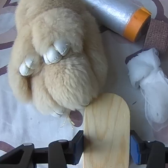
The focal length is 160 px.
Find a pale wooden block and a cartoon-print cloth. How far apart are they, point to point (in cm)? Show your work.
Pale wooden block: pixel (106, 135), depth ≈ 14.0 cm
Cartoon-print cloth: pixel (0, 122), depth ≈ 17.3 cm
Gap in the image plane ≈ 13.9 cm
Depth gap = 17.3 - 14.0 = 3.3 cm
Total distance = √(gap in the image plane² + depth gap²) = √(13.9² + 3.3²) = 14.3 cm
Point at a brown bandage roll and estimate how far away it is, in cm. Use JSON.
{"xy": [158, 35], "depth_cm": 16.2}
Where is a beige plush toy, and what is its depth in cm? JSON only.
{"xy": [55, 47], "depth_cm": 12.3}
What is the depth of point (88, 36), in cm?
14.6
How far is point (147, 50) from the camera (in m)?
0.18
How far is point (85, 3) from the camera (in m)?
0.18
